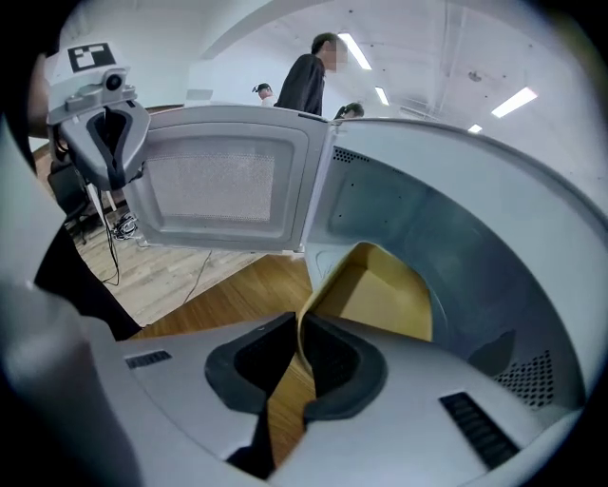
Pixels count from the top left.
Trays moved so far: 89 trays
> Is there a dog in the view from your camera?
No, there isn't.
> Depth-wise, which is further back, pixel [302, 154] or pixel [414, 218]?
Pixel [414, 218] is more distant.
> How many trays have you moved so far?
You have moved 89 trays so far.
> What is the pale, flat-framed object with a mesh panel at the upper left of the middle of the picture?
It is the open door of what looks like a microwave oven.
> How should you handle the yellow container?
Grip its rim firmly but gently and keep it level so it doesn't knock against the walls around it.
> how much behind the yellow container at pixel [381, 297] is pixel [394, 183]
6.7cm farther.
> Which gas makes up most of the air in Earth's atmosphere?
Nitrogen.
